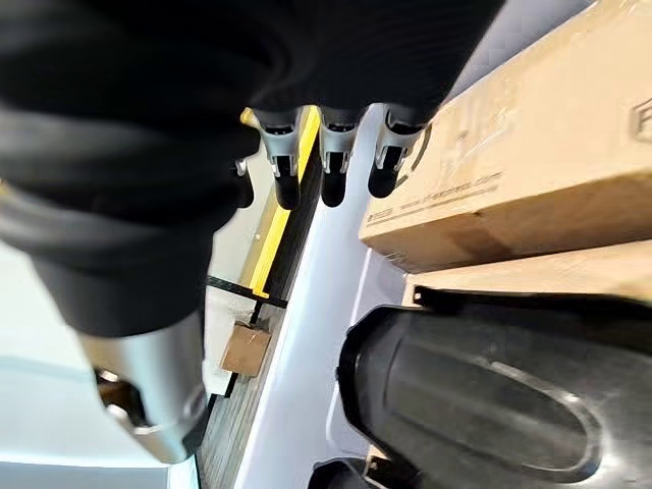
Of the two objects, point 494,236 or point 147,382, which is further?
point 494,236

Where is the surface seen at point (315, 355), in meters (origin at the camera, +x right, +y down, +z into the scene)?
(0.005, 0.101, 0.343)

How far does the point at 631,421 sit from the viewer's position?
0.141 metres

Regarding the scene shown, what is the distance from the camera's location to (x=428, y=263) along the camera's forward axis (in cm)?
32.1

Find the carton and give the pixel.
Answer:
[530,154]

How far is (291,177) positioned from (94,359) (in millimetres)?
122

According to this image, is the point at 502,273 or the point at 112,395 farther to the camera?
the point at 502,273

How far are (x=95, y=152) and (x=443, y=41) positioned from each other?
0.225 ft

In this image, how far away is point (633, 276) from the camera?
16.1 cm

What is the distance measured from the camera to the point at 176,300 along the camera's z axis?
0.204ft

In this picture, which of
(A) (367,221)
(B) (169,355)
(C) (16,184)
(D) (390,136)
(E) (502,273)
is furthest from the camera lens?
(A) (367,221)

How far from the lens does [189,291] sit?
63 mm

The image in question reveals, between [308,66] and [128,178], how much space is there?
0.043 metres

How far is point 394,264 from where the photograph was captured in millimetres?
357

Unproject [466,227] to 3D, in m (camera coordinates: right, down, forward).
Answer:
(0.117, -0.024, 0.243)

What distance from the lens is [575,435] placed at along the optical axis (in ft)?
0.512

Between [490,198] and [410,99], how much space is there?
0.158 metres

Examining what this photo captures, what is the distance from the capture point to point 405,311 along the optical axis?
0.284 meters
